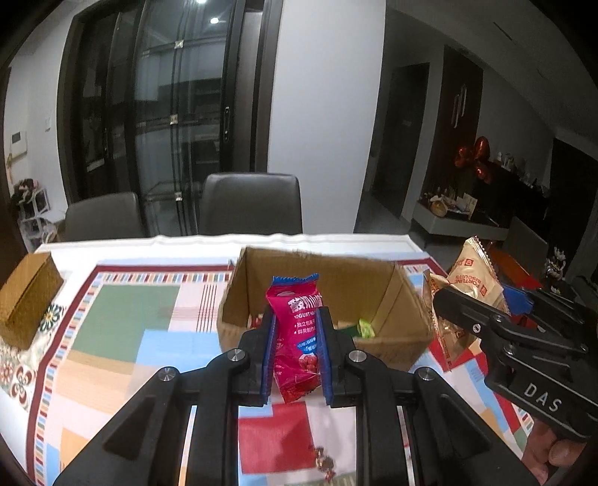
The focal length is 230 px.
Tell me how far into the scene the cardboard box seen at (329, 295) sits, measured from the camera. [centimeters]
36.1

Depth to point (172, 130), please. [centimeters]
110.3

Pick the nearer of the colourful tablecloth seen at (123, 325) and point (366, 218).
colourful tablecloth seen at (123, 325)

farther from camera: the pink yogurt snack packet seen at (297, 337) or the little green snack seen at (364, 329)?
little green snack

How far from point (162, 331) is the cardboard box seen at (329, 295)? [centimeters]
30.2

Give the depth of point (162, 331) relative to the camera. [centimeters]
34.6

